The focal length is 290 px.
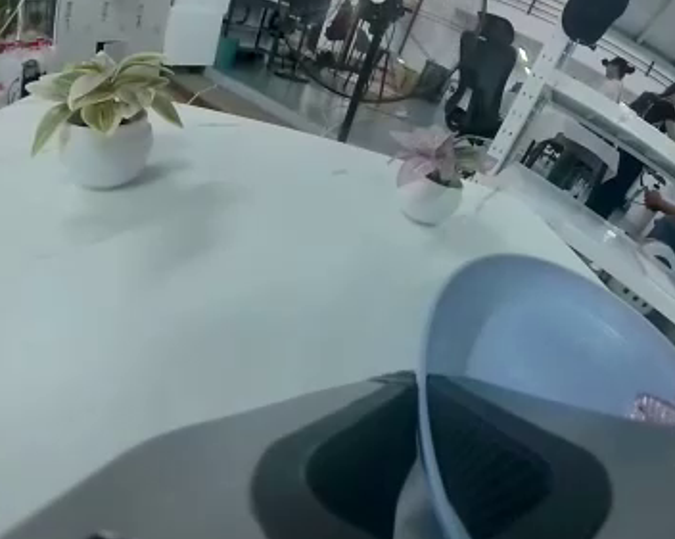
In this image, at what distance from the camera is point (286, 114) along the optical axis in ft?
6.522

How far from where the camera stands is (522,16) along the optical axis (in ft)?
8.693

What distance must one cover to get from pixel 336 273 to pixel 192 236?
0.086 meters

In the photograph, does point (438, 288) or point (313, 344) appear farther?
point (438, 288)

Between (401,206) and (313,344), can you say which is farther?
(401,206)

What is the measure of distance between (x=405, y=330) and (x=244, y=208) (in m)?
0.133

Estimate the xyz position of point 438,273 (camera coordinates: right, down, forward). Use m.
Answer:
(0.072, 0.004, 0.202)

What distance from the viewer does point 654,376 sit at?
12.4 centimetres

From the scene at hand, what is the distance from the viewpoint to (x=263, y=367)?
12.4cm

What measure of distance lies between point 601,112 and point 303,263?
2.755 feet

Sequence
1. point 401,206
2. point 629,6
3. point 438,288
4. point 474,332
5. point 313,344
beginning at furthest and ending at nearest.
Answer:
point 629,6, point 401,206, point 438,288, point 474,332, point 313,344

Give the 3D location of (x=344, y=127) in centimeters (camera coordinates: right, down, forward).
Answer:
(0.8, -62.1, 120.2)

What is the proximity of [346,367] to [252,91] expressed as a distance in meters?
2.590

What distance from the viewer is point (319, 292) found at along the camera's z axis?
0.535 ft

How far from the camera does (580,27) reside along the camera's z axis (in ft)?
1.332

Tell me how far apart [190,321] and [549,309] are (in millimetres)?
226

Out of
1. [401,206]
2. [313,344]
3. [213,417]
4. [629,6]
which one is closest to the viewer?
[213,417]

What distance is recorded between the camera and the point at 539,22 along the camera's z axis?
2550 mm

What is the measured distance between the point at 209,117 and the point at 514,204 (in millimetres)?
425

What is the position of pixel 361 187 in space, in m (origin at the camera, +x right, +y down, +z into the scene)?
(0.021, -0.079, 0.270)

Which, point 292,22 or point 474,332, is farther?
point 292,22

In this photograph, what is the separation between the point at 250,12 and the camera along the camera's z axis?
238.1 centimetres

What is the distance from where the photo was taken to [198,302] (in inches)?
5.49
